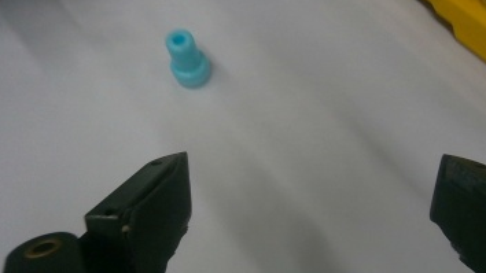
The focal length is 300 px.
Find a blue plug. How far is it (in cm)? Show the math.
Pixel: (190, 63)
Edges: (168, 33), (201, 84)
Span in pixels = √((201 - 168)² + (84 - 33)²) = 61 px
True span ≈ 3.9 cm
Distance from the camera = focal length · true span / span in pixels = 300 · 3.9 / 61 = 19.2 cm
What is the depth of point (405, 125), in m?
0.21
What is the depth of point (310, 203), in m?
0.19
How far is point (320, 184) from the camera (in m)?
0.19
